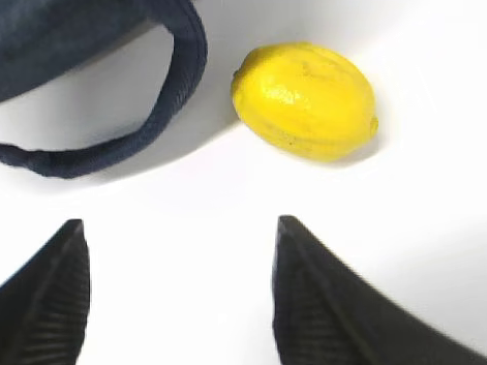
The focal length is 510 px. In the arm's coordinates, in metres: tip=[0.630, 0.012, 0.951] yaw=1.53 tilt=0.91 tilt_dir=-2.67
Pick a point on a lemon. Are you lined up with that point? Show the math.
Lemon: at (304, 99)
Spot straight below the gripper: (350, 287)
Offset right in the picture ≈ -0.002 m
Offset up in the picture ≈ 0.088 m
Picture right, in the arm's axes = (cos(yaw), sin(yaw)) = (cos(1.53), sin(1.53)) = (0.041, 0.999)
Picture up, in the arm's axes = (-sin(yaw), cos(yaw)) = (-0.999, 0.041)
Move = offset right · picture right + offset up · picture up = -0.002 · (0.041, 0.999) + 0.088 · (-0.999, 0.041) = (-0.088, 0.002) m
Goal = tip + move = (0.630, 0.012) + (-0.088, 0.002) = (0.542, 0.014) m
Length of the move = √((-0.088)² + 0.002²) = 0.088 m
Lined up (within 0.02 m)? 0.088 ≥ 0.02, so no
